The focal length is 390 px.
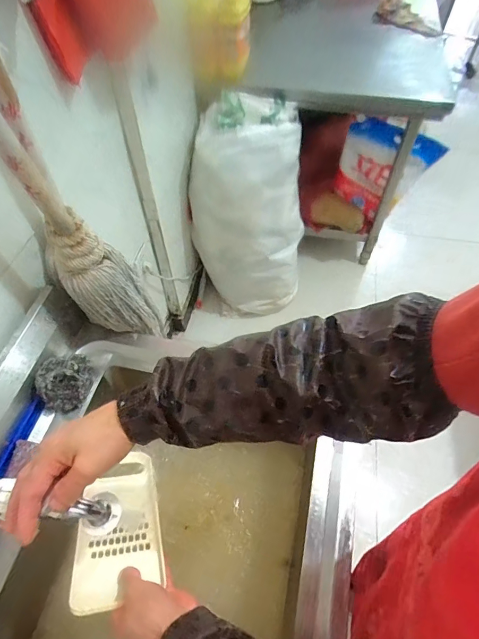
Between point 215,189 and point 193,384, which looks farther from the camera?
point 215,189

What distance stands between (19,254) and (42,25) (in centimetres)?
36.0

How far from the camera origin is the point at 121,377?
0.76 meters

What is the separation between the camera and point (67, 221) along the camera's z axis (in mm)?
579

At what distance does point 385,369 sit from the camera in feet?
0.96

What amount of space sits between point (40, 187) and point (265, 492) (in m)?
0.66

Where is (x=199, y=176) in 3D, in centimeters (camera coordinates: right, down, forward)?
(-12.9, -46.8, 128.7)

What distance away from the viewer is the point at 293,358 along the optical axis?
34.2 centimetres

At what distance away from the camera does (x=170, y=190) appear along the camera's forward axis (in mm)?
1327

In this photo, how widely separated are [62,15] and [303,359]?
26.89 inches

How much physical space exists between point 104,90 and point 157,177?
474 mm

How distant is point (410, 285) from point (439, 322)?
1.74 metres

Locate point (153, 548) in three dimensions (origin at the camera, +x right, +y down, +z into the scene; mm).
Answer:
(-108, 289, 497)

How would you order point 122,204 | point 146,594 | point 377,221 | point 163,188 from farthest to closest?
1. point 377,221
2. point 163,188
3. point 122,204
4. point 146,594

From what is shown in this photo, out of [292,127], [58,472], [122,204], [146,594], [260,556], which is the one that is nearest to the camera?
[58,472]

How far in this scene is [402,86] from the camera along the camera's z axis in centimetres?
109.7

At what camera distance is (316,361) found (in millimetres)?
332

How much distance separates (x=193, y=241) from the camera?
5.072 feet

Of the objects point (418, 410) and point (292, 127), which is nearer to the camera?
point (418, 410)

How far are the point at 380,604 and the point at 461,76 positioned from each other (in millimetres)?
1918

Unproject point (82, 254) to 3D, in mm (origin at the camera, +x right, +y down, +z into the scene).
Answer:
(-247, -101, 618)

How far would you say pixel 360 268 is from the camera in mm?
1859

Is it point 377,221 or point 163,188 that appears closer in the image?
point 163,188
